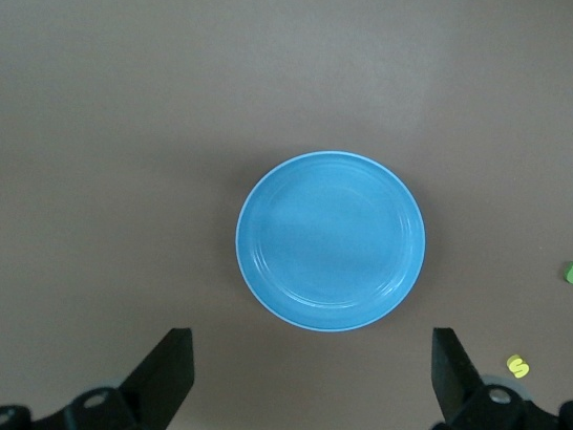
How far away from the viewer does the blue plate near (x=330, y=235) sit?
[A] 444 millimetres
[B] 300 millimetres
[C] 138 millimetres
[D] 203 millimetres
[A]
